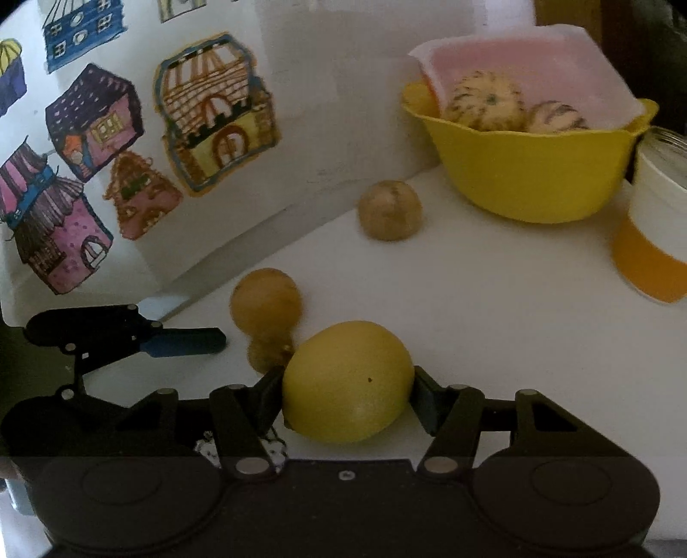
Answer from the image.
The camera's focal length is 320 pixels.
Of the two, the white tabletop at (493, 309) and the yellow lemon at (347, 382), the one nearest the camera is the yellow lemon.
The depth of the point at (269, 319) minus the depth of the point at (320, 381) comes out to 3.0 in.
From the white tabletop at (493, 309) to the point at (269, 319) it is 5.4 in.
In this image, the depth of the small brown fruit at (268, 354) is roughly 6.8 in.
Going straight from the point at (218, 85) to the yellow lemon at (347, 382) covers 7.7 in.
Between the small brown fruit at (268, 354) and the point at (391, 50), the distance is 10.5 in.
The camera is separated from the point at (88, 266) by 6.8 in.
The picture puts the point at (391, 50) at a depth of 8.7 in.
